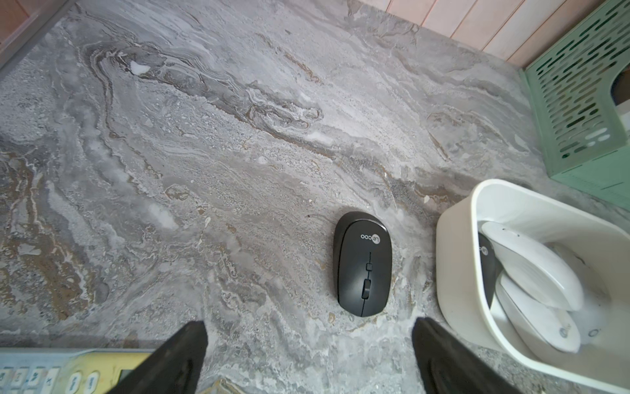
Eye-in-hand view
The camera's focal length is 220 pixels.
For the white storage box at pixel (499, 201), what's the left/right correction for the gripper?
Options: left: 21.8 centimetres | right: 21.8 centimetres
right: 21.8 centimetres
how far ahead of the gripper tips is the black mouse at pixel (362, 244) along its axis
Options: 5.5 centimetres | 10.9 centimetres
10.9 centimetres
Lateral offset direction of the white mouse at pixel (541, 273) relative to the TCP: left or right?
Options: right | left
right
How far should the end effector advance along its axis to be level with the white storage box at pixel (499, 201)?
Options: 24.4 centimetres | 16.2 centimetres
16.2 centimetres
Do you need to move left to be aligned with the black mouse at pixel (362, 244)?
Options: Yes | No
No
Does the TCP fall short of the white mouse at pixel (541, 273) after 7.9 centimetres along its heading?
Options: Yes | No
Yes
